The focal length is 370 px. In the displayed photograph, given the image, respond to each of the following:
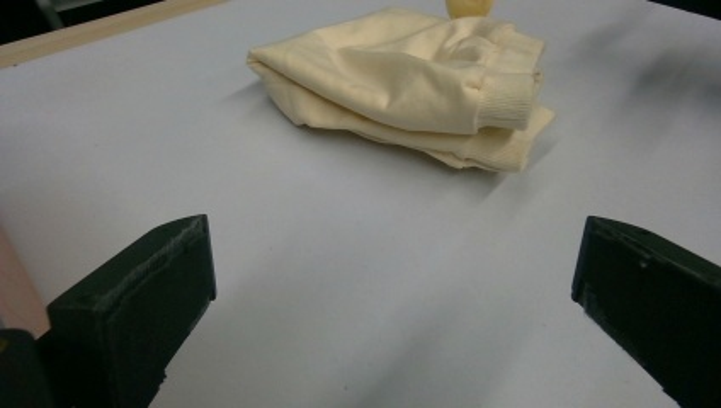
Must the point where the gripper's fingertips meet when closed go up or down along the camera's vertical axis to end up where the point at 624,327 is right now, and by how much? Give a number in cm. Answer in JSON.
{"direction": "down", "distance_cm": 1.8}

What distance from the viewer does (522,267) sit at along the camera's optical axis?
0.683 feet

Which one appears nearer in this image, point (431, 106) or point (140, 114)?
point (431, 106)

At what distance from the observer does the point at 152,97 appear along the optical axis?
0.299 metres

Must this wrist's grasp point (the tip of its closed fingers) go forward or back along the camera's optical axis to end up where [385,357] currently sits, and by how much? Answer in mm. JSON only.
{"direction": "forward", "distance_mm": 59}

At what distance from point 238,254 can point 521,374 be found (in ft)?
0.513

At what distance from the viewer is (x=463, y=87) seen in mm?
203

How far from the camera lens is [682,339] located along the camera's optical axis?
64 millimetres

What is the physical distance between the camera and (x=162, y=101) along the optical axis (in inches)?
11.71

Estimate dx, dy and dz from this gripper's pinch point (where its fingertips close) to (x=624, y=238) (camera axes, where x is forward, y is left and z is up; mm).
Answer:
(-39, -44, 0)

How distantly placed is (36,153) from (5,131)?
0.040m

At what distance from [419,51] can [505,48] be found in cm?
6.8

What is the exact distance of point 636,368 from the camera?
0.174 m

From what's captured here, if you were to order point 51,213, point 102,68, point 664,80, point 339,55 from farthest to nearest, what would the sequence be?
point 664,80 > point 102,68 > point 339,55 > point 51,213

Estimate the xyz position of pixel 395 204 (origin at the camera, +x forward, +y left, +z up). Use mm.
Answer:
(235, -22, 0)

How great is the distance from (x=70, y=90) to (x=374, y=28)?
0.856 feet

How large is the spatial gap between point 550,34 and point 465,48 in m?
0.214

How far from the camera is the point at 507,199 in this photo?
0.792 ft

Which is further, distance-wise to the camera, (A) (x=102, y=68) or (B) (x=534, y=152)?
(A) (x=102, y=68)

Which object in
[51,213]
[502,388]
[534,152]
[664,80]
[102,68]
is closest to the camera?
[502,388]

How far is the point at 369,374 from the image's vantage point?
16.8 cm

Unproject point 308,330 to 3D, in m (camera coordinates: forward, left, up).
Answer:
(0.181, 0.025, -0.062)

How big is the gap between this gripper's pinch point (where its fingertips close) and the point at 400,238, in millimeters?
107

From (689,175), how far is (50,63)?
0.525 metres

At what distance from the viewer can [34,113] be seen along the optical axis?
282 mm

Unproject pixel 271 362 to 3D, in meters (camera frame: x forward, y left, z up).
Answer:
(0.170, 0.041, -0.073)

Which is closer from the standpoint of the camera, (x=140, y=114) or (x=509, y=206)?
(x=509, y=206)
